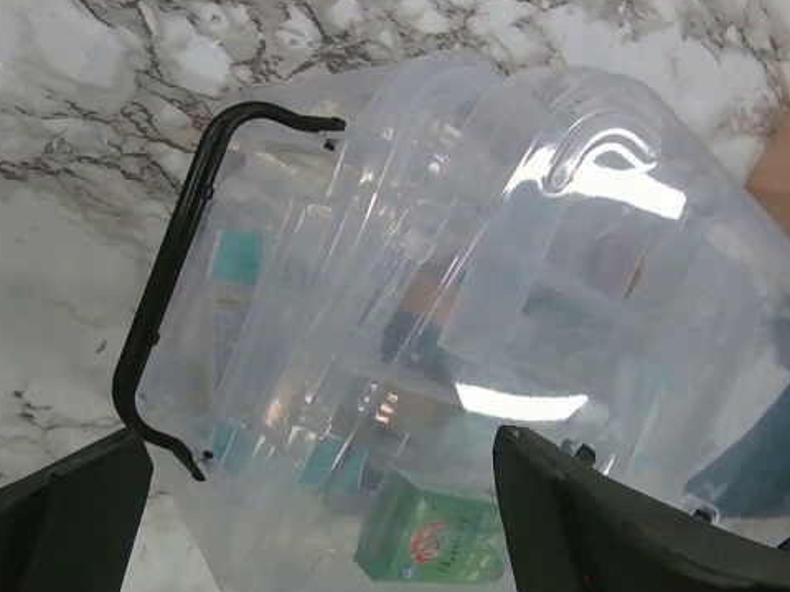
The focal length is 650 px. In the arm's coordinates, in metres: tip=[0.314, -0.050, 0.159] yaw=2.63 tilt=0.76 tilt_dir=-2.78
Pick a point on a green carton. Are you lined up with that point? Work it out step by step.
Green carton: at (431, 536)
Where the gripper would land if lowered vertically: (145, 311)
Gap right in the image ≈ 0.050 m
Gap up in the image ≈ -0.054 m
Image right, in the arm's axes = (cos(yaw), sin(yaw)) = (cos(2.63), sin(2.63)) = (-0.872, 0.490)
Image up, in the arm's axes = (-sin(yaw), cos(yaw)) = (-0.490, -0.872)
Move = gap right * image right + gap up * image up = 0.050 * (-0.872, 0.490) + (-0.054) * (-0.490, -0.872) = (-0.017, 0.072) m
Goal = tip + move = (0.314, -0.050) + (-0.017, 0.072) = (0.297, 0.022) m
Distance to move = sqrt((-0.017)^2 + 0.072^2) = 0.074 m
Lined up (within 0.02 m)? 0.074 >= 0.02, so no
